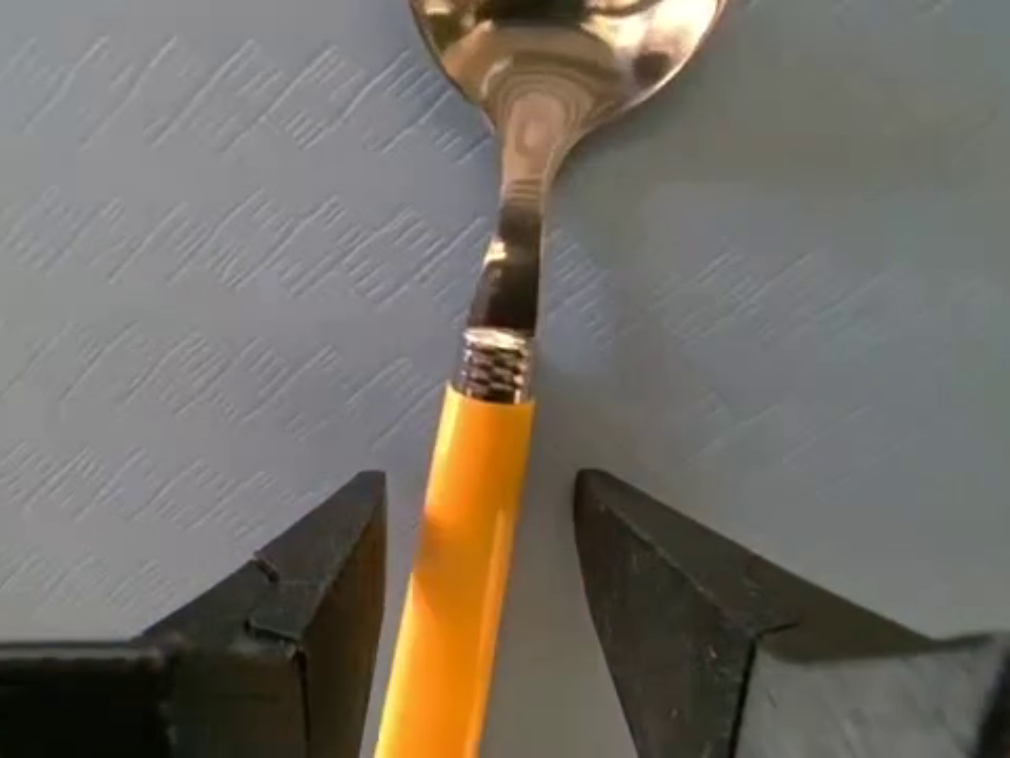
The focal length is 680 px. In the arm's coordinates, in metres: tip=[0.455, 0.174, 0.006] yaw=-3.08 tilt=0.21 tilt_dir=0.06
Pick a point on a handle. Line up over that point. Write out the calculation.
Handle: at (457, 588)
Spot straight below the gripper: (491, 496)
Offset right in the picture ~ -0.004 m
Offset up in the picture ~ -0.011 m
Picture right, in the arm's axes = (cos(yaw), sin(yaw)) = (cos(-3.08), sin(-3.08)) = (-0.998, -0.062)
Picture up, in the arm's axes = (-sin(yaw), cos(yaw)) = (0.062, -0.998)
Move = offset right * picture right + offset up * picture up = -0.004 * (-0.998, -0.062) + (-0.011) * (0.062, -0.998) = (0.003, 0.011) m
Goal = tip + move = (0.455, 0.174) + (0.003, 0.011) = (0.458, 0.185) m
Distance to move = sqrt(0.003**2 + 0.011**2) = 0.011 m
Lined up already (within 0.02 m)? 0.011 < 0.02, so yes
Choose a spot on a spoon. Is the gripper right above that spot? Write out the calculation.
Spoon: at (560, 62)
Spot straight below the gripper: (491, 496)
Offset right in the picture ~ 0.007 m
Offset up in the picture ~ 0.064 m
Picture right, in the arm's axes = (cos(yaw), sin(yaw)) = (cos(-3.08), sin(-3.08)) = (-0.998, -0.062)
Picture up, in the arm's axes = (-sin(yaw), cos(yaw)) = (0.062, -0.998)
Move = offset right * picture right + offset up * picture up = 0.007 * (-0.998, -0.062) + 0.064 * (0.062, -0.998) = (-0.003, -0.064) m
Goal = tip + move = (0.455, 0.174) + (-0.003, -0.064) = (0.452, 0.110) m
Distance to move = sqrt((-0.003)**2 + (-0.064)**2) = 0.064 m
Lined up (within 0.02 m)? 0.064 >= 0.02, so no
